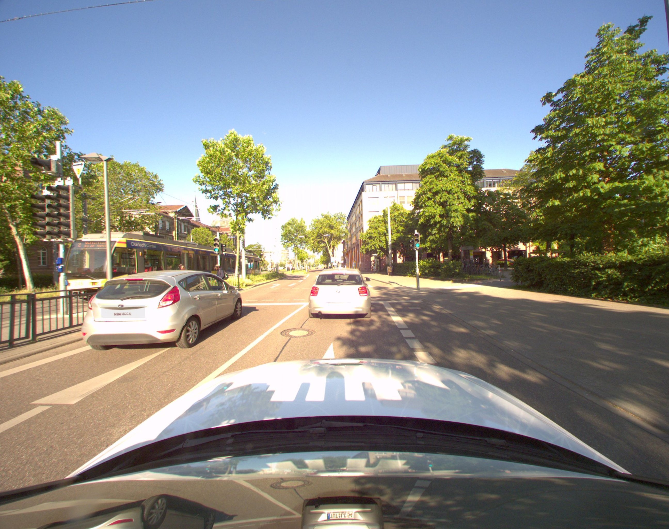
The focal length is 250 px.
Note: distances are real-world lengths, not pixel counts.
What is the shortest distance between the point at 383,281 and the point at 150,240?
56.1 ft

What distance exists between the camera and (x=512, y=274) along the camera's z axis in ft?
41.9

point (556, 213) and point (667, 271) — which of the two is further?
point (556, 213)

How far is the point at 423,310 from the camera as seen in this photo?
8.12 metres

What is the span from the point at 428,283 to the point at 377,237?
18205 millimetres

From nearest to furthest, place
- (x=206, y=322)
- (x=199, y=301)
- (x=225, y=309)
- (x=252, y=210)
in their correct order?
(x=199, y=301) → (x=206, y=322) → (x=225, y=309) → (x=252, y=210)

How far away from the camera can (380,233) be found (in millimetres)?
35115

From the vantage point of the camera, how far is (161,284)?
443 centimetres

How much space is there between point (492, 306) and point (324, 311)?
572cm

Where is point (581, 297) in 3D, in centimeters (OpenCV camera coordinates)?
(865, 122, 892)

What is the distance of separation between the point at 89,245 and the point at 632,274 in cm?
2094

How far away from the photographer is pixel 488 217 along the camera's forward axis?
2061cm

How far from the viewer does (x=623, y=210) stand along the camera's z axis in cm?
811

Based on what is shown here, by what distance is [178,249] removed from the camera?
16.4m

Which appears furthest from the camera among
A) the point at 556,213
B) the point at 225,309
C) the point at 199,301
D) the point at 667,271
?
the point at 556,213

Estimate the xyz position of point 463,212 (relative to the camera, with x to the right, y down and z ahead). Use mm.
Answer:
(9675, -3918, 19518)

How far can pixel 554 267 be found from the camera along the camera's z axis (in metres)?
10.4

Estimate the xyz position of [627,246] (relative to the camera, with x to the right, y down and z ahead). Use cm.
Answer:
(1116, -64, 969)

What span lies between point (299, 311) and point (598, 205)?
456 inches

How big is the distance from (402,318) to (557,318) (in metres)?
3.75

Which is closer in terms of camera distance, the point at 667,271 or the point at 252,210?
the point at 667,271

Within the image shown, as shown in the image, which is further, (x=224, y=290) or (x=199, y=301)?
(x=224, y=290)

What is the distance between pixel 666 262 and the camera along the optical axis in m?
7.13
